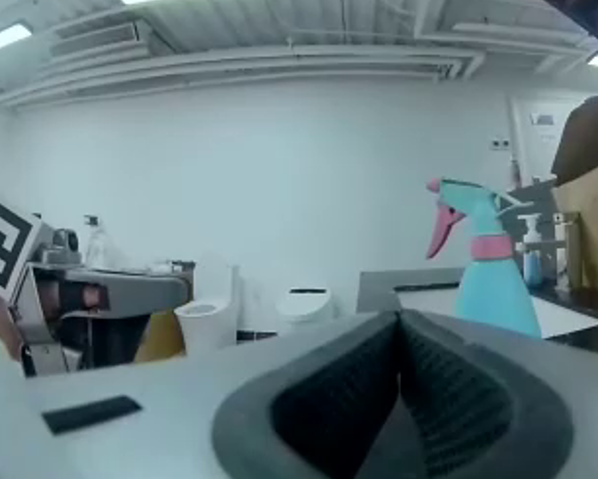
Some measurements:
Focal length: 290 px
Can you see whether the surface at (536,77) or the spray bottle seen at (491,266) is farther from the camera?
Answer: The surface at (536,77)
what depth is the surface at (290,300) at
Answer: 7.9 feet
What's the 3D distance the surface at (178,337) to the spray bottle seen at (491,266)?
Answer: 8.6 feet
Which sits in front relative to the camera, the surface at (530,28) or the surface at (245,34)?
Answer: The surface at (530,28)
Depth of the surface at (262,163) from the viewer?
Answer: 9.1 feet
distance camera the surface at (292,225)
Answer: 8.9 feet
